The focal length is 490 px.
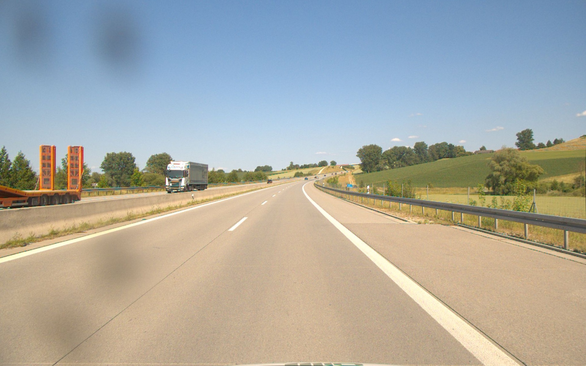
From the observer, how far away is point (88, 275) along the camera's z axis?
8085mm

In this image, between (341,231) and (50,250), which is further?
(341,231)

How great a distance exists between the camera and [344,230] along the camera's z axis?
16.5 meters

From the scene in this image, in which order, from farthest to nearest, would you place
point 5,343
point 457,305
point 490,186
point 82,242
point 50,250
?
1. point 490,186
2. point 82,242
3. point 50,250
4. point 457,305
5. point 5,343

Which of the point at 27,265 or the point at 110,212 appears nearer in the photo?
the point at 27,265

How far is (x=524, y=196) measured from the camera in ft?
89.4

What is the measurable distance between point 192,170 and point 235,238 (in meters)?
54.8

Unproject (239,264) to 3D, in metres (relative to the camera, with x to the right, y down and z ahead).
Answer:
(-1.10, 1.52, 9.23)

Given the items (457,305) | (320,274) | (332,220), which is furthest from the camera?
(332,220)

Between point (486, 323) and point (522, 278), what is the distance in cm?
301

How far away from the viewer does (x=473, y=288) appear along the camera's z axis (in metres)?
7.36

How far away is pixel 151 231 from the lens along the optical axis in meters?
15.4

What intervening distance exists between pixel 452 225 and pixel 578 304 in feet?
40.2

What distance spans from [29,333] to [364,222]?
612 inches

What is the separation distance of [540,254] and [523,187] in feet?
58.6

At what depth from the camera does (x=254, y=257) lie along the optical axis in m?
10.1

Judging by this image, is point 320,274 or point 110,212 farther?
point 110,212

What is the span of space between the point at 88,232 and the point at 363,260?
30.7 ft

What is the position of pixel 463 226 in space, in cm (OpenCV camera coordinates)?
(614, 164, 1822)

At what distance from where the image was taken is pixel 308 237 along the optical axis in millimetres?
14019

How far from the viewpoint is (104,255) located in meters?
10.3

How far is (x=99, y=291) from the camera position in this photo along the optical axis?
6.93 meters

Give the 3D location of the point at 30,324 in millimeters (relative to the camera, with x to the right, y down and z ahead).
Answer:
(-2861, 1471, 5277)
